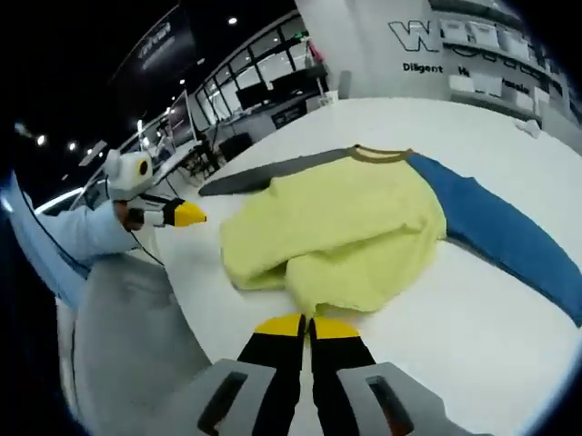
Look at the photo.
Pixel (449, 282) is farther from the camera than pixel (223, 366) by 9.1 cm.
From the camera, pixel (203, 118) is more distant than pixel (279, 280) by 459.1 cm.
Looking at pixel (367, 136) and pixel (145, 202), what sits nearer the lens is pixel (145, 202).
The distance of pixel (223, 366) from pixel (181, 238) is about 42.9 cm.
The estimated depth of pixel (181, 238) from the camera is 39.3 cm.
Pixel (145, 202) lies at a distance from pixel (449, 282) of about 39.5 cm.
